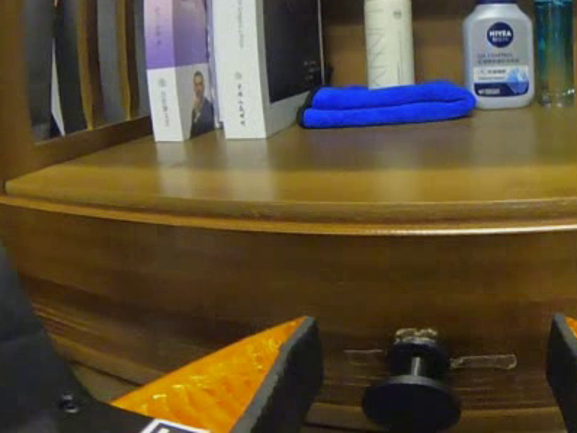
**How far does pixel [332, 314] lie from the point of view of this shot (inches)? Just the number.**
7.5

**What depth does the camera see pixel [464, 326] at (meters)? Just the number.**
0.171

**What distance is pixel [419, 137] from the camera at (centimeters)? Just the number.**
30.1

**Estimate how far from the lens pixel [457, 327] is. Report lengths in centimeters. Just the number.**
17.3

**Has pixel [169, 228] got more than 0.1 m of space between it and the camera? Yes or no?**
Yes

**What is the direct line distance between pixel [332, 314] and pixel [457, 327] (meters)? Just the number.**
0.049

